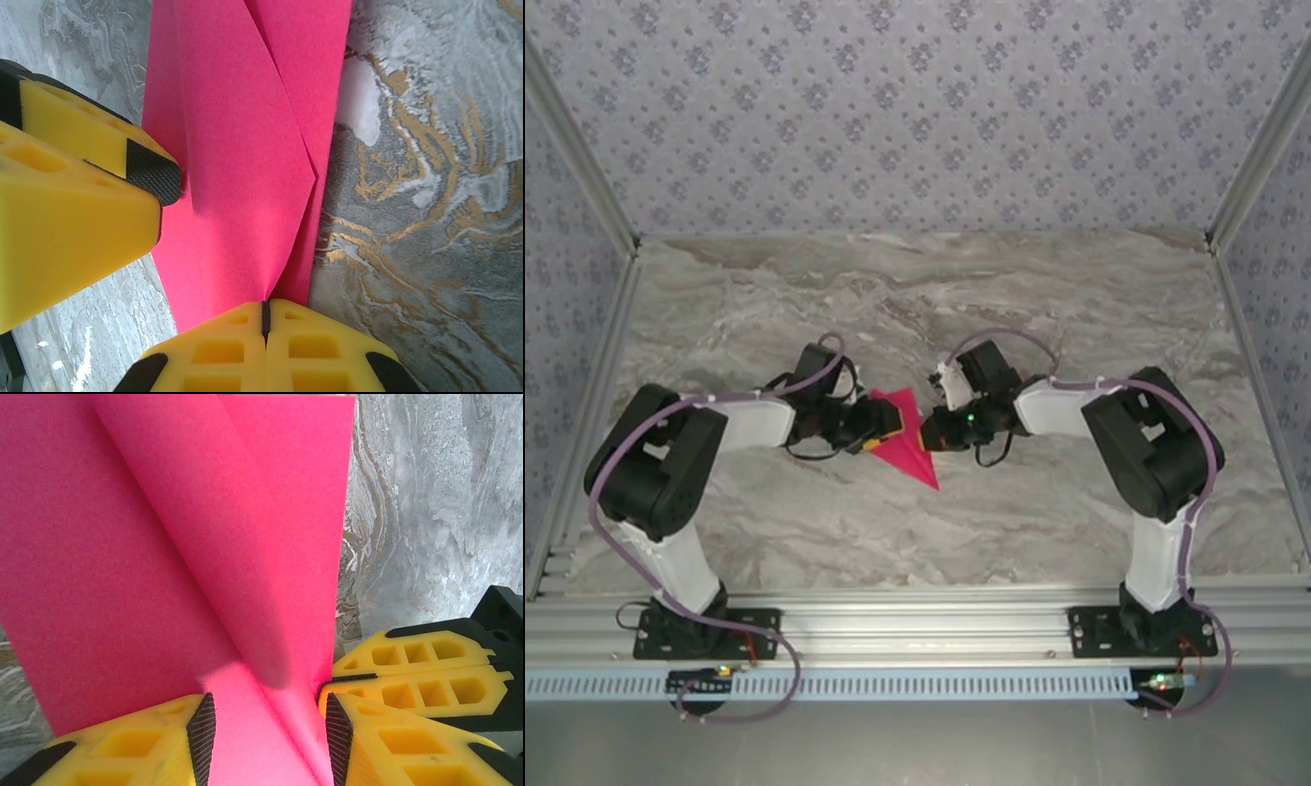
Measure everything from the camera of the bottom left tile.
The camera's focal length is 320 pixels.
Let me know the depth of the paper at column 205, row 557. Use metres. Reply in plain English. I'd estimate 0.072 meters.
Do we move right or left to line up with the paper at column 205, row 557? Reply in plain English. The answer is left.
Find the gripper-frame vertical offset from the pointing axis to the paper at column 205, row 557. Use metres. Reply in plain English. That's 0.047 meters up, gripper frame.
